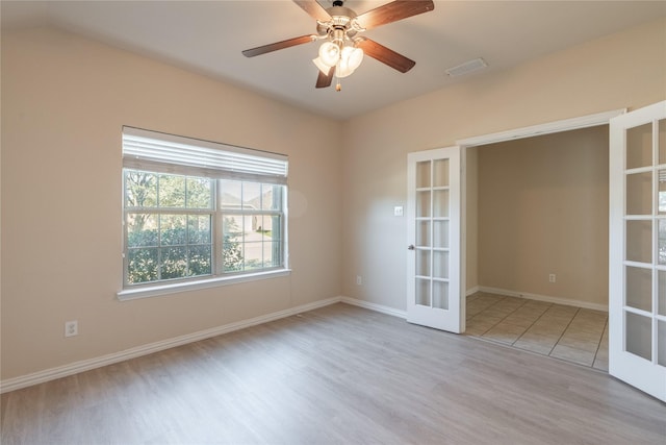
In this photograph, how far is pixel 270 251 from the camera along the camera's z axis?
4000 millimetres

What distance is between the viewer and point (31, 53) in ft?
7.73

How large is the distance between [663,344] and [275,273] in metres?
3.53

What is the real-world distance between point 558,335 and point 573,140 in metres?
2.84

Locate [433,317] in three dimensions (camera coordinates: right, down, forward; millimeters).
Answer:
(1173, 1106, 3582)

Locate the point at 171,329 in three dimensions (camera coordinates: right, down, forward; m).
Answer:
(-1.62, 1.07, 3.06)

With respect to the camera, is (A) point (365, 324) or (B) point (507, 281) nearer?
(A) point (365, 324)

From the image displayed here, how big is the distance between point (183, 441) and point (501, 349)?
9.18 ft

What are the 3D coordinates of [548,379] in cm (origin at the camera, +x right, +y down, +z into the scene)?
(171, 125, 244)

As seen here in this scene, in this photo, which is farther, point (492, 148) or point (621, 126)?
point (492, 148)

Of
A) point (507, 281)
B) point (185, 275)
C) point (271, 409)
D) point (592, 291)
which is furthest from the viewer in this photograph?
point (507, 281)

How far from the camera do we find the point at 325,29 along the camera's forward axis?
2084mm

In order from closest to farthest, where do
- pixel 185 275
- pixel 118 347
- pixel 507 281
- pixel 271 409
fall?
pixel 271 409 < pixel 118 347 < pixel 185 275 < pixel 507 281

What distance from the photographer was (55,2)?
2.12 metres

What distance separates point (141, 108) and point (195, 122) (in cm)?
49

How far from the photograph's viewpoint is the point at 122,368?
2.62 meters

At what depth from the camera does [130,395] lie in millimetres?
2223

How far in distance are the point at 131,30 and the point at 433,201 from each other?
3.30m

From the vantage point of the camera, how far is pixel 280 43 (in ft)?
6.63

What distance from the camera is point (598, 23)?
2.39 meters

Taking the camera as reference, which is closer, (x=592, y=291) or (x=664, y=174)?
(x=664, y=174)

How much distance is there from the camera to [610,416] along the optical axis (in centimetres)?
198

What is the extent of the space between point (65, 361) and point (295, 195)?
277 cm
